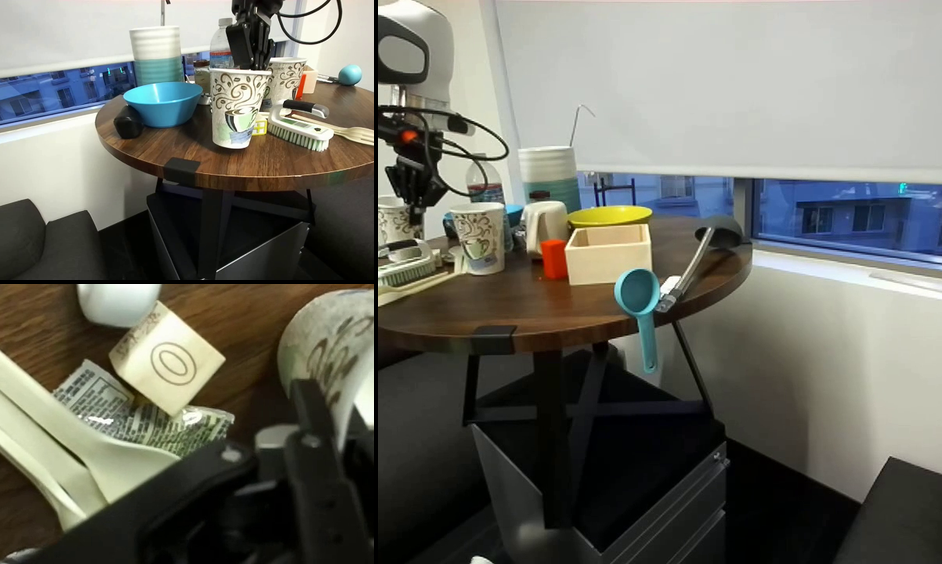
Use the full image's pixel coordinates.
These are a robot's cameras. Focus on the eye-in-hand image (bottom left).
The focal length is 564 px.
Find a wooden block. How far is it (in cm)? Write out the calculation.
Location: (172, 362)
Edge pixels: (137, 391), (192, 328)
Size in the image = √((192 − 137)² + (391 − 328)²) = 84 px
Real size ≈ 3.2 cm
Depth = focal length × real size / size in the image = 564 × 3.2 / 84 = 21.5 cm
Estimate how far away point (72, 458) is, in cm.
23.9
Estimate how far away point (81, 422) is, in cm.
23.4
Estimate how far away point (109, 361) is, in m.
0.24
